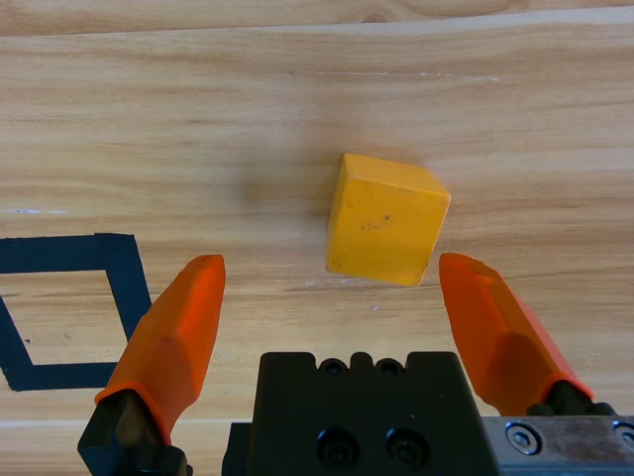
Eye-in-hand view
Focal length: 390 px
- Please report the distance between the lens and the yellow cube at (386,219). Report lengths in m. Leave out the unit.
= 0.145
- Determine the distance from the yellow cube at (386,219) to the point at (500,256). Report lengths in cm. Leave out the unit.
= 8.4
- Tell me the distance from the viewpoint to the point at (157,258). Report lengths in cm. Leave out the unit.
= 19.7
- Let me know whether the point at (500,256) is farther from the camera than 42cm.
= No
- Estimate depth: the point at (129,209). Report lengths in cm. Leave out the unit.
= 18.6
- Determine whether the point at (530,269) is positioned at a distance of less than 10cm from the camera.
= No
